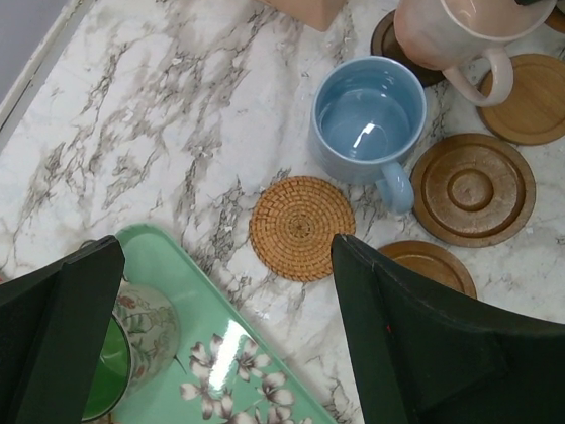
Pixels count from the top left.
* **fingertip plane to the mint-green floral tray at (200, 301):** 10.2 cm.
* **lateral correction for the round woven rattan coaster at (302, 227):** Right by 6.7 cm.
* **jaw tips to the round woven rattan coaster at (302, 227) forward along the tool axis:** 15.2 cm.
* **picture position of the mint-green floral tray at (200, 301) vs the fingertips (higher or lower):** Lower.
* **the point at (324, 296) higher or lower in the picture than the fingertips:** Lower.
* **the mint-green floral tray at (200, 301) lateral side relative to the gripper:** Left.
